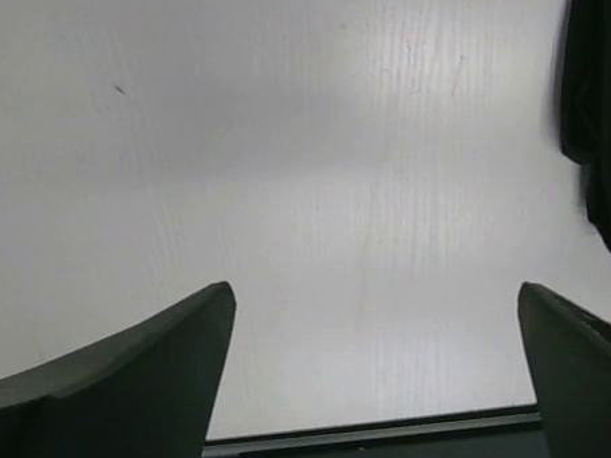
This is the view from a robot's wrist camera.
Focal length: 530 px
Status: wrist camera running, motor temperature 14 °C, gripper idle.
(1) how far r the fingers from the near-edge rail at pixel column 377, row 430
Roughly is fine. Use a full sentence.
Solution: Measured from the fingertips, the near-edge rail at pixel column 377, row 430 is 317 mm away.
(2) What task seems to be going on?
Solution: No clear task is visible; the open gripper is holding nothing.
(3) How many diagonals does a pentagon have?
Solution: Five
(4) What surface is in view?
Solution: A pale, scuffed, wood-grained tabletop
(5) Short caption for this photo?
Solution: Gripper over a bare white tabletop
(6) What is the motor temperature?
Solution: 14 °C
